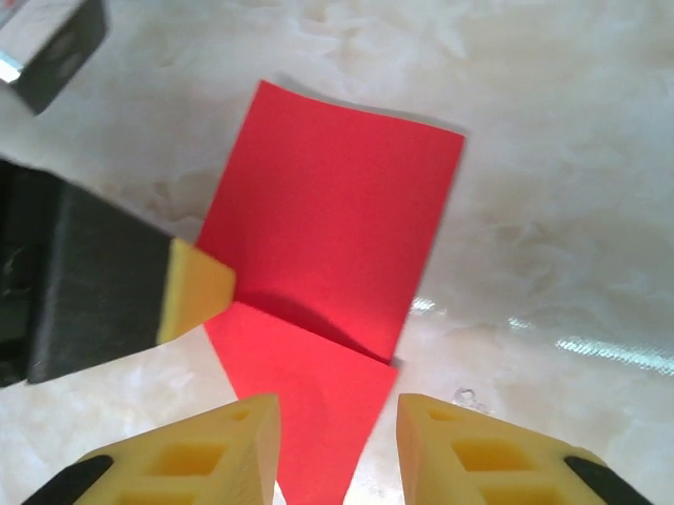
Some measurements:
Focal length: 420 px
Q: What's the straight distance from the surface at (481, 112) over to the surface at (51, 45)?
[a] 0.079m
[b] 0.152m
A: b
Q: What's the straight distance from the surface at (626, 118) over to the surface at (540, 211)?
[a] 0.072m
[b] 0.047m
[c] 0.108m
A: b
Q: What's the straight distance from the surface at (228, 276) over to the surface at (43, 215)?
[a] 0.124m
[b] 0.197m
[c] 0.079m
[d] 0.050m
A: c
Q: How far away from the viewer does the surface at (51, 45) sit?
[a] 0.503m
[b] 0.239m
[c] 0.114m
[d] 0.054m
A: c
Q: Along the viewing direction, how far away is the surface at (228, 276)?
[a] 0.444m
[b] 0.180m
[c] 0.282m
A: b
